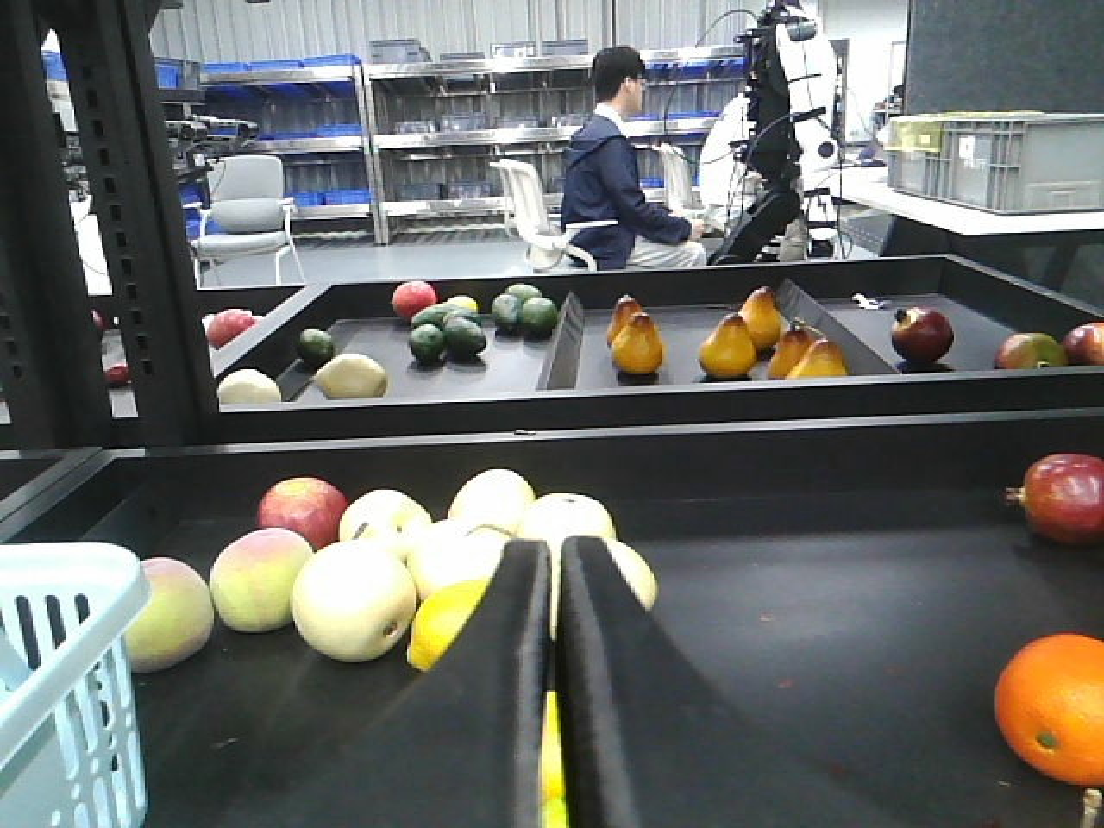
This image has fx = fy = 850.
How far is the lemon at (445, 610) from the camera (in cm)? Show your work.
Physical span ≈ 6.5 cm
Endpoints: (409, 661), (467, 580)
Span in pixels = √((467 - 409)² + (661 - 580)²) = 100 px
Depth = focal length · physical span / span in pixels = 850 · 6.5 / 100 = 55.2 cm
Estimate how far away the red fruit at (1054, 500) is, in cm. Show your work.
Physical span ≈ 7.1 cm
Endpoints: (1054, 454), (1054, 540)
Span in pixels = 540 - 454 = 86 px
Depth = focal length · physical span / span in pixels = 850 · 7.1 / 86 = 70.2 cm
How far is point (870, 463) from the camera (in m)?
0.821
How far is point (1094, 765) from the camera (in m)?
0.443
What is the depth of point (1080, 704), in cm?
44.8
